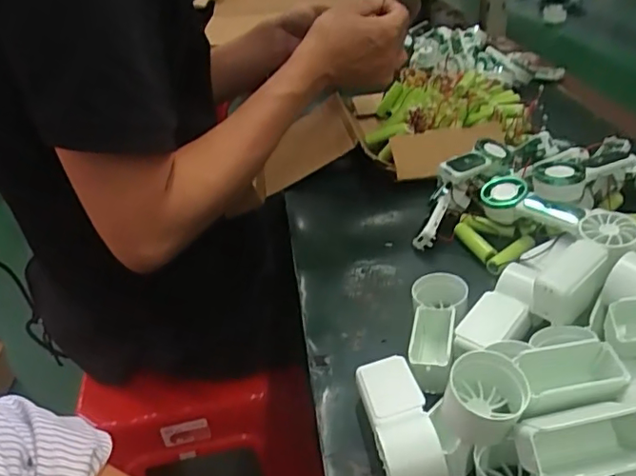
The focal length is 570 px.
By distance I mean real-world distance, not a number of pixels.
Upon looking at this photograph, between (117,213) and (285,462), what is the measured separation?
0.458 m

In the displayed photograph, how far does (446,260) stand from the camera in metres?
0.495

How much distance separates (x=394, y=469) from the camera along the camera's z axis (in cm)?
30.5

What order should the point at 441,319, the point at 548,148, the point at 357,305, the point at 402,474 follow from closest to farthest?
the point at 402,474, the point at 441,319, the point at 357,305, the point at 548,148

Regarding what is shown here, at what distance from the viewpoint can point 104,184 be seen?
500 millimetres

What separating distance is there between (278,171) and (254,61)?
0.202m

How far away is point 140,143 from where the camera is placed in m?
0.479

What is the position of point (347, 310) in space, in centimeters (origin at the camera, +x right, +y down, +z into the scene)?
(2.4, 5.8, 45.3)

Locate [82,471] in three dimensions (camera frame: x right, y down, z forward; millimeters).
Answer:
(-116, 116, 283)

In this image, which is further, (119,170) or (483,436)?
(119,170)

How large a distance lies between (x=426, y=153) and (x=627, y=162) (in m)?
0.207

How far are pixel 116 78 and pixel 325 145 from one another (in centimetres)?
35.9

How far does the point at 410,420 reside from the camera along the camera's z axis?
321mm

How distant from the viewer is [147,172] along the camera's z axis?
49.6cm

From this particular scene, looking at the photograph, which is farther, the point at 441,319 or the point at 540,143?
the point at 540,143

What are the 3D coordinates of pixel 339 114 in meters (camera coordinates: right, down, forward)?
(0.027, -0.157, 0.732)

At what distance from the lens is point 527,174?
0.532m

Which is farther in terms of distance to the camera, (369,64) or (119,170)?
(369,64)

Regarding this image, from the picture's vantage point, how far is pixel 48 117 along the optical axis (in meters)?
0.467

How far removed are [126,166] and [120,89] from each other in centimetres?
7.5

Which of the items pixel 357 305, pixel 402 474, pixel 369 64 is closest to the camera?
pixel 402 474

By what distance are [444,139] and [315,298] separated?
0.864 feet

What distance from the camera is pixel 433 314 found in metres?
0.404
